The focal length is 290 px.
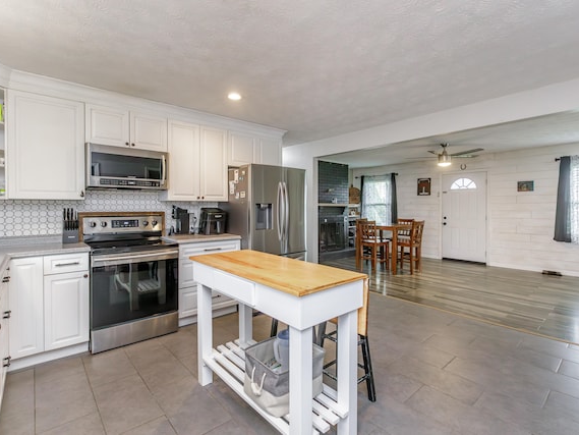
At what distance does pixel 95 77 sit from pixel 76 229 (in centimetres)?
143

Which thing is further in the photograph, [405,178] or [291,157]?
[405,178]

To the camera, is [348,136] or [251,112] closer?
[251,112]

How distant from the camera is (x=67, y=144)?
2719 millimetres

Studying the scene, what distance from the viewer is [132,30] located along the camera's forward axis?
75.8 inches

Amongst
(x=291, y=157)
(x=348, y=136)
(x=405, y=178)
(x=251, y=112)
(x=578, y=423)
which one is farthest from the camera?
(x=405, y=178)

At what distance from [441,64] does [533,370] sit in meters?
2.58

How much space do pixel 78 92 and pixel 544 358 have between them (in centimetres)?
485

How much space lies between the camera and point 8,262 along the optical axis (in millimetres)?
2135

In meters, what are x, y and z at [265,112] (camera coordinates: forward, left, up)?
(3.61, 0.30, 1.31)

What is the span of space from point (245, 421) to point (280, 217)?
2.42 metres

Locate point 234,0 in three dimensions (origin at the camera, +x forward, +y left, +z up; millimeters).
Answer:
(1667, 316, 1246)

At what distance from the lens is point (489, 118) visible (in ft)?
10.6

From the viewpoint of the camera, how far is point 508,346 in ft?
8.85

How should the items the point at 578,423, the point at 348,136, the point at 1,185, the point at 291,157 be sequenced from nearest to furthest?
1. the point at 578,423
2. the point at 1,185
3. the point at 348,136
4. the point at 291,157

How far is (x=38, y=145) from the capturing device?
259cm

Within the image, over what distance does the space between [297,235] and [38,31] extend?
316 centimetres

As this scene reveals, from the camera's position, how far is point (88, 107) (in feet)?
9.26

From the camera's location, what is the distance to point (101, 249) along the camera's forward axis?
258cm

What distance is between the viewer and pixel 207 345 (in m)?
2.12

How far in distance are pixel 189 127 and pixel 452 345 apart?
365 centimetres

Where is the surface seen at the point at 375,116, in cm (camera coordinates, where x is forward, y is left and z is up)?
(379, -113, 131)

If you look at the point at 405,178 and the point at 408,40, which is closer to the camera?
the point at 408,40
